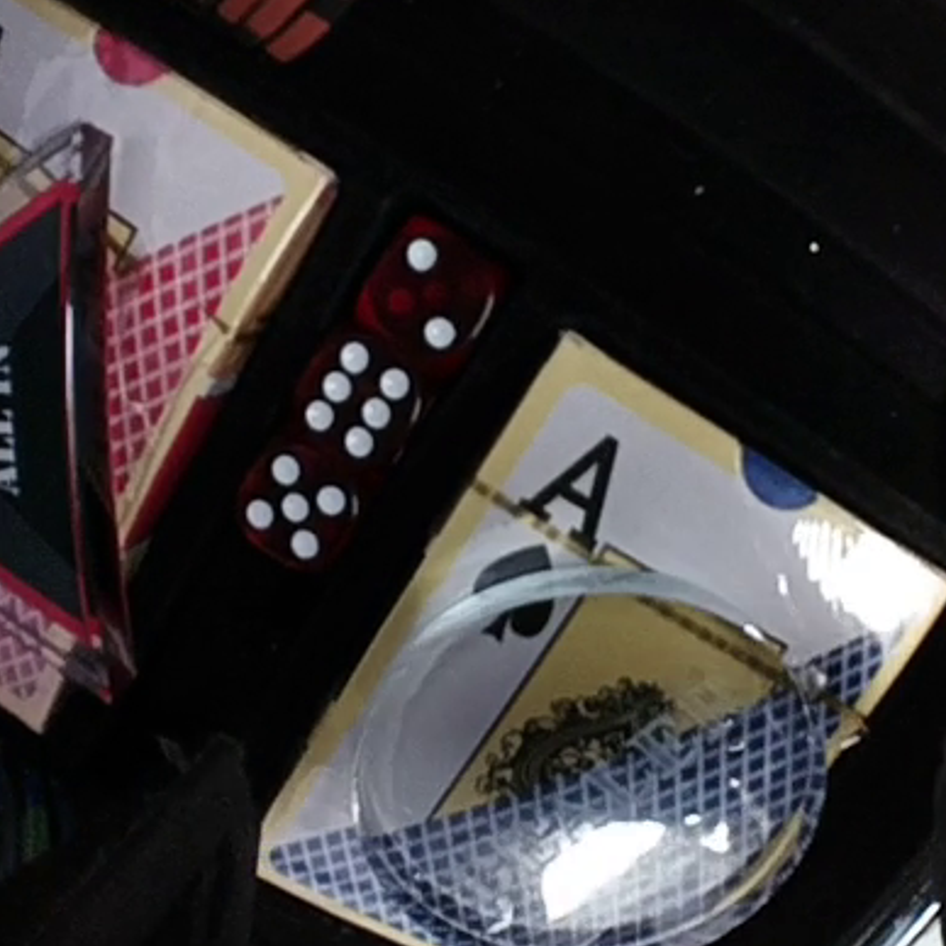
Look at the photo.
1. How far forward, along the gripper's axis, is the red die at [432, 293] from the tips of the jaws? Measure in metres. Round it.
0.03
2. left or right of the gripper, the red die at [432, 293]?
left
